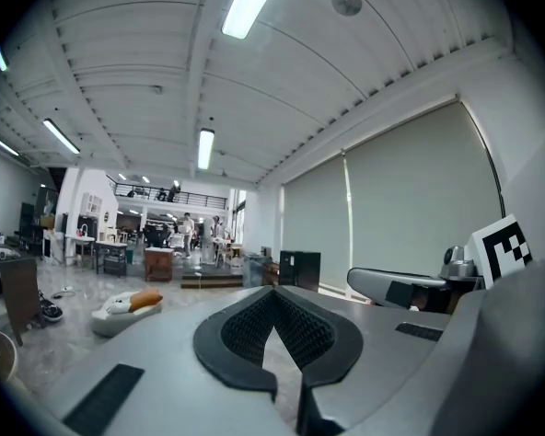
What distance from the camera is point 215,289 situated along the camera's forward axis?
2.74 meters

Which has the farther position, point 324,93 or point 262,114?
point 262,114

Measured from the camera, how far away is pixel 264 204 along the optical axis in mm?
3822

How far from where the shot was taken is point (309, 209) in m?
2.51

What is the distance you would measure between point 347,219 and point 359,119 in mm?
1353

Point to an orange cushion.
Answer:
[144,299]

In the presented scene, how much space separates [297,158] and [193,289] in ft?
11.12

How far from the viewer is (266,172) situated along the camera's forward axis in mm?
3485

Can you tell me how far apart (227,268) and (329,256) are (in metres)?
2.98

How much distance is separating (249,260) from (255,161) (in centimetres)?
217.1

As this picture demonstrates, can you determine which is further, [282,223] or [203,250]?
[203,250]

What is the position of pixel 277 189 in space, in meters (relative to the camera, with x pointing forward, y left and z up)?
(3.359, -0.125, 0.687)

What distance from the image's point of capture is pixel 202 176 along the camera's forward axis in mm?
3399

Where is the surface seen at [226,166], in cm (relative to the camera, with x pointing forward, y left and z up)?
(318.3, 113.0, 124.8)

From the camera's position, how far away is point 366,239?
4.980ft

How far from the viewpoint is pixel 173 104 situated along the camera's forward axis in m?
1.31

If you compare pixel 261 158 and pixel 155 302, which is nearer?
pixel 155 302

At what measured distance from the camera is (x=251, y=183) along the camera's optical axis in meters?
4.11
